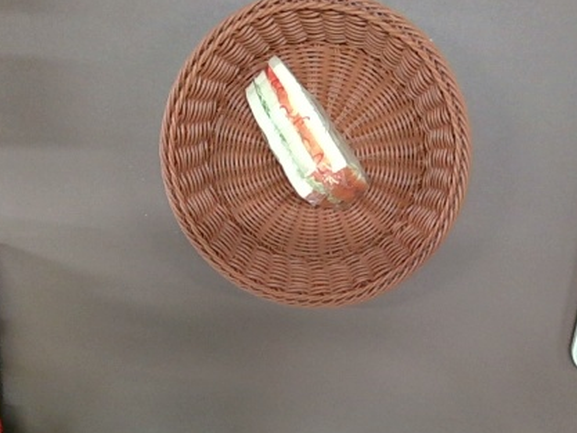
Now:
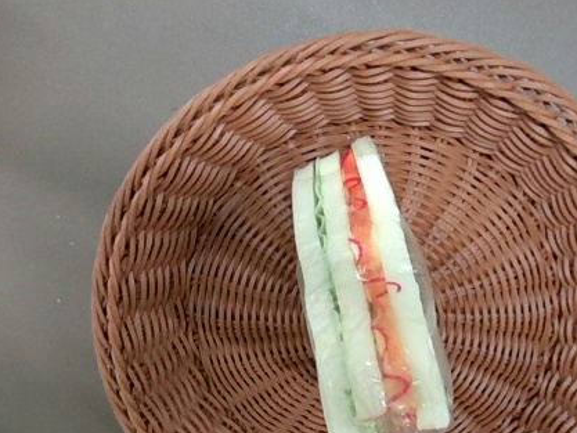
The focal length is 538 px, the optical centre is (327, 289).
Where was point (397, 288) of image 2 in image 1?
[308, 118]
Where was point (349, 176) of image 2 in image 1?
[272, 79]
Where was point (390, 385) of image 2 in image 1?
[316, 158]
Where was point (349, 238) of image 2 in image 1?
[280, 106]
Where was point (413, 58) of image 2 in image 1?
[279, 6]
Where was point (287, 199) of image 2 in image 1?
[247, 106]
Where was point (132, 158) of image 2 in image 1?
[158, 117]
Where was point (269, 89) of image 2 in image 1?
[216, 49]
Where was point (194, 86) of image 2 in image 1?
[177, 65]
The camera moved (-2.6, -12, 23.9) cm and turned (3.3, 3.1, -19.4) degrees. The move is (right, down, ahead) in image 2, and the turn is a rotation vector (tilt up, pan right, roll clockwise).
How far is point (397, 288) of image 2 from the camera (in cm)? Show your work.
Match in image 1: (308, 118)
Lens distortion: small
Corrected for the turn = (308, 118) rotated by (-3.3, -3.1, 19.4) degrees = (332, 149)
Shift in y = 149 − 288 = -139 px
Pixels from centre = 149 − 289 = -140 px
Depth = (focal length × move down − pixels from centre × move ahead) / shift = (538 × (-12) − (-140) × 23.9) / (-139) = (-6456 − (-3346)) / (-139) = -3110 / (-139) = 22.4 cm
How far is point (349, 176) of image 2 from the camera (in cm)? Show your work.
Match in image 1: (272, 79)
Lens distortion: small
Corrected for the turn = (272, 79) rotated by (-3.3, -3.1, 19.4) degrees = (311, 102)
Shift in y = 102 − 176 = -74 px
Pixels from centre = 102 − 289 = -187 px
Depth = (focal length × move down − pixels from centre × move ahead) / shift = (538 × (-12) − (-187) × 23.9) / (-74) = (-6456 − (-4469.3)) / (-74) = -1986.7 / (-74) = 26.8 cm
